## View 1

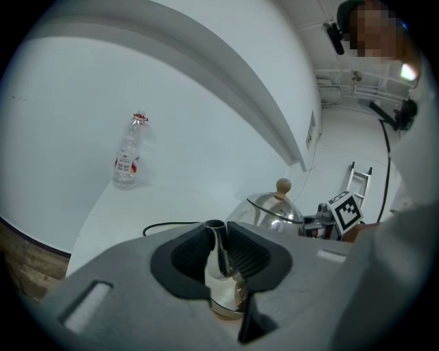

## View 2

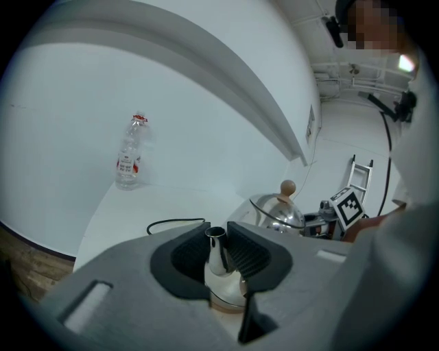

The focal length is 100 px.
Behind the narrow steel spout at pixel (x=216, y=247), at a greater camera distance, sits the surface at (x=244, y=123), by 56.2 centimeters.
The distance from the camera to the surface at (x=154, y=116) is 36.9 centimeters.
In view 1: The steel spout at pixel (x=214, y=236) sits 9.6 centimeters from the camera.
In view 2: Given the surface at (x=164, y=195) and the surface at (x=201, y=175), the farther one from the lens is the surface at (x=201, y=175).
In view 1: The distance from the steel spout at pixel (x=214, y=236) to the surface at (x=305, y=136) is 151.9 centimeters.
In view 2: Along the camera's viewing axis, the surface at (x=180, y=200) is 44.8 centimeters out.
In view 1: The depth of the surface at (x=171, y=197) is 45.7 centimeters.
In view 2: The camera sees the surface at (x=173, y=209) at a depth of 38.1 centimeters.
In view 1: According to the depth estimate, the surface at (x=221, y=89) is 47.4 centimeters from the camera.
